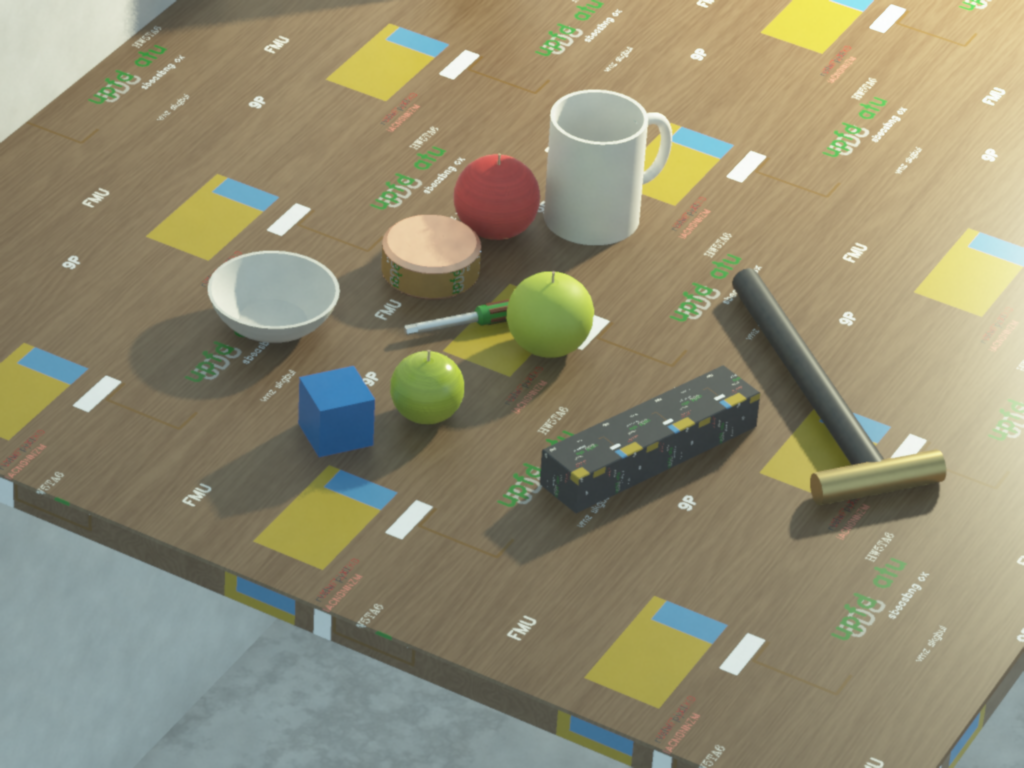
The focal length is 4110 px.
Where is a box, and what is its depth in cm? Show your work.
Pixel: (649, 438)
Edge pixels: (635, 407), (665, 470)
Apparent span = √((665 - 635)² + (470 - 407)²) = 70 px
True span ≈ 5.7 cm
Depth = focal length × true span / apparent span = 4110 × 5.7 / 70 = 334.7 cm
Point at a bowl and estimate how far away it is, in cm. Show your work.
Pixel: (273, 295)
Edge pixels: (209, 297), (338, 297)
Apparent span = 338 - 209 = 129 px
True span ≈ 10.9 cm
Depth = focal length × true span / apparent span = 4110 × 10.9 / 129 = 347.3 cm
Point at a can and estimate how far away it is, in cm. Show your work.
Pixel: (431, 257)
Edge pixels: (382, 255), (479, 259)
Apparent span = √((479 - 382)² + (259 - 255)²) = 97 px
True span ≈ 8.3 cm
Depth = focal length × true span / apparent span = 4110 × 8.3 / 97 = 351.7 cm
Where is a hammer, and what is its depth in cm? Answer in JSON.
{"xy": [834, 411], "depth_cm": 340.1}
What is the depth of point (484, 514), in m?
3.308
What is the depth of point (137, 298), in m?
3.514
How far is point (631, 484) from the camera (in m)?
3.343
